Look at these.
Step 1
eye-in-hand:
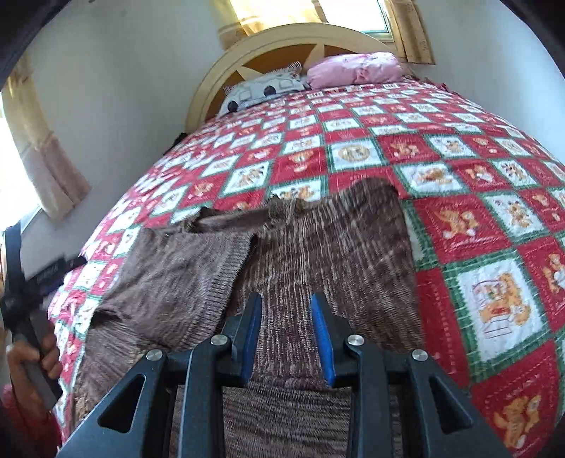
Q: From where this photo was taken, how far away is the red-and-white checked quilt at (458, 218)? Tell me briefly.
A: The camera is 16.9 cm from the red-and-white checked quilt at (458, 218).
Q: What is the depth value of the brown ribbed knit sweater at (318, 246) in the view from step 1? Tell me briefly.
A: Looks like 18.9 cm.
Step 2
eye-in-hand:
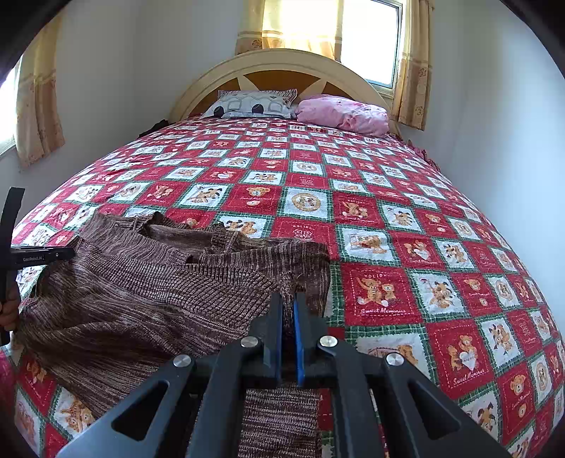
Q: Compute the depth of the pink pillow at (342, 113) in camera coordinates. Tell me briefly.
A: Looks like 108.2 cm.
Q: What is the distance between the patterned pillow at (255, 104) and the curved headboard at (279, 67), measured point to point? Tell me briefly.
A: Approximately 42.5 cm.
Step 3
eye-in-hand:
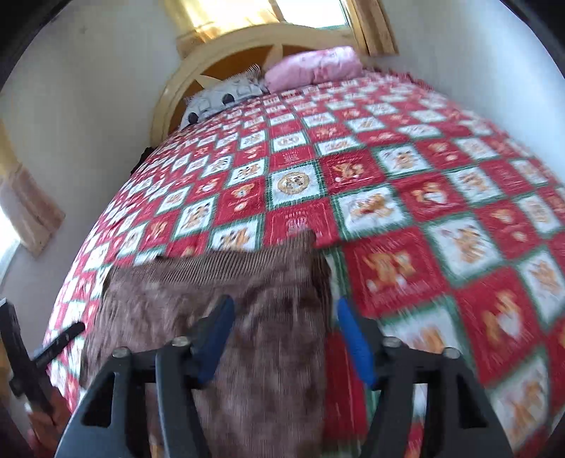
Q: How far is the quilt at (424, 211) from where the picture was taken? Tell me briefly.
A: It's about 22.7 cm away.
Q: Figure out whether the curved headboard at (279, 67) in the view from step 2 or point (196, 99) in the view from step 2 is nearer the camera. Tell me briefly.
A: The closer one is the curved headboard at (279, 67) in the view from step 2.
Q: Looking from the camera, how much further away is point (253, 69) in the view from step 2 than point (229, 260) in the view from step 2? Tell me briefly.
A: Looks like 102.2 cm.
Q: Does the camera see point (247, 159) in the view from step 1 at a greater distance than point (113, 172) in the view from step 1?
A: no
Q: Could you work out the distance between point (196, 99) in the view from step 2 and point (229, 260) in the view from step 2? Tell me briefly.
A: That's roughly 181.9 cm.
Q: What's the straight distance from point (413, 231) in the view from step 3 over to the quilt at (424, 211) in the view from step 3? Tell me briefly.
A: About 4.1 cm apart.
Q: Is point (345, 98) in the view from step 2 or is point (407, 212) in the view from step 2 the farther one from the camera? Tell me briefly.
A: Looks like point (345, 98) in the view from step 2.
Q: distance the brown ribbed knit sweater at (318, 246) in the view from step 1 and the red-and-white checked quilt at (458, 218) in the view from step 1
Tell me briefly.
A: Close to 15.3 cm.
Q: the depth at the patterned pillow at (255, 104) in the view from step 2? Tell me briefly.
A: Maybe 119.0 cm.
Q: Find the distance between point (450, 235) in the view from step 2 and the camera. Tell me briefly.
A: I'd say 35.5 cm.
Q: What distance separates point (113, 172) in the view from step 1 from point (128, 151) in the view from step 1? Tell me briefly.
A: My estimate is 25.8 cm.
